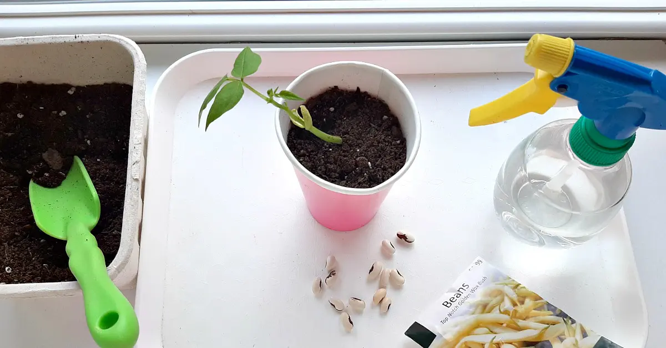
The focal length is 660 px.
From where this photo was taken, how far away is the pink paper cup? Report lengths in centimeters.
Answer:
Around 38.7 cm.
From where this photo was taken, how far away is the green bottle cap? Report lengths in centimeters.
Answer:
Around 34.9 cm.
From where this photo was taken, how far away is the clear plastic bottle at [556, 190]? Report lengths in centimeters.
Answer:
Around 43.7 cm.
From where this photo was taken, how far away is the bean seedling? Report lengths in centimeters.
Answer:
Around 34.4 cm.
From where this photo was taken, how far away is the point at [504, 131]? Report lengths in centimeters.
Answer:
Around 48.3 cm.
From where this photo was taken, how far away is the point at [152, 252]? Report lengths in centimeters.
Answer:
Around 42.6 cm.
